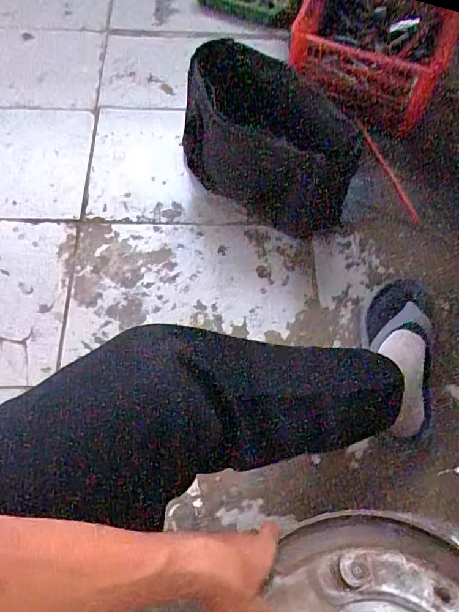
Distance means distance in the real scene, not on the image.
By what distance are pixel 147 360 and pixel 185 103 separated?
0.729 m

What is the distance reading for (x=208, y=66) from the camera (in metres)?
0.802

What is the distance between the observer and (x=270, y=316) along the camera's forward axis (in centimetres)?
78.5

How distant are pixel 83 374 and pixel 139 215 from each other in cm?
54.9

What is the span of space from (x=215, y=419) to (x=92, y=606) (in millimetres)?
179

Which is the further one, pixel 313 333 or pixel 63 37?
pixel 63 37

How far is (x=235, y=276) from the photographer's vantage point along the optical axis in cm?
81.8

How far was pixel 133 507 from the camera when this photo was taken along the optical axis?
0.405 metres

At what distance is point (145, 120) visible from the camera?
0.958 meters

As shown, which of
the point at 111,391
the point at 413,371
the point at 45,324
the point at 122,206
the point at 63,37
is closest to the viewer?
the point at 111,391

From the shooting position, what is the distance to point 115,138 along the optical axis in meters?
0.919

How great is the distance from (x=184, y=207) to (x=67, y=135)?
283 mm

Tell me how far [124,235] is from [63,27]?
0.540m

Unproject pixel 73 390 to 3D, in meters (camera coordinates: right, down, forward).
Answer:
(-0.116, 0.063, 0.361)

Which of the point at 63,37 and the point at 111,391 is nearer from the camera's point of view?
the point at 111,391

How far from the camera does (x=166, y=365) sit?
38.4 cm

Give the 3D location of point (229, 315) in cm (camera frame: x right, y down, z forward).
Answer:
(0.0, 1.5, 78.3)

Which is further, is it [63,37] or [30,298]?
[63,37]

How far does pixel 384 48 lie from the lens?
35.35 inches

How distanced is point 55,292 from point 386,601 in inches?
24.49

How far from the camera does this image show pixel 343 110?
80.8cm

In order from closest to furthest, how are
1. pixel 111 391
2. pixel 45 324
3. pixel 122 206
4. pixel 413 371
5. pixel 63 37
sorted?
1. pixel 111 391
2. pixel 413 371
3. pixel 45 324
4. pixel 122 206
5. pixel 63 37

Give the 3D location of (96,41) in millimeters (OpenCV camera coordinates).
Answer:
(-292, -582, 1066)
